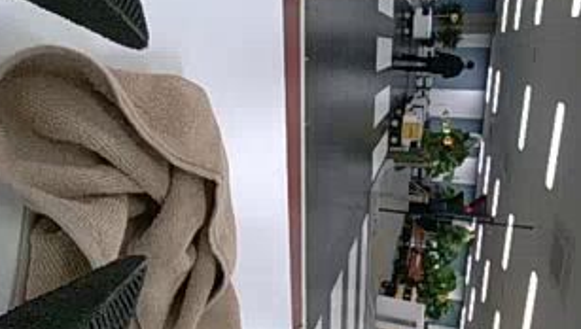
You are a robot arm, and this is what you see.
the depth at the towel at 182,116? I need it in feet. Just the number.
0.9
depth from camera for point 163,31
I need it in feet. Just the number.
1.1
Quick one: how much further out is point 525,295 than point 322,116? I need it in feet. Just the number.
10.2
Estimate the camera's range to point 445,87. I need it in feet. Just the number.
37.2
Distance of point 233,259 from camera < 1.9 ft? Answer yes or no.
Yes.
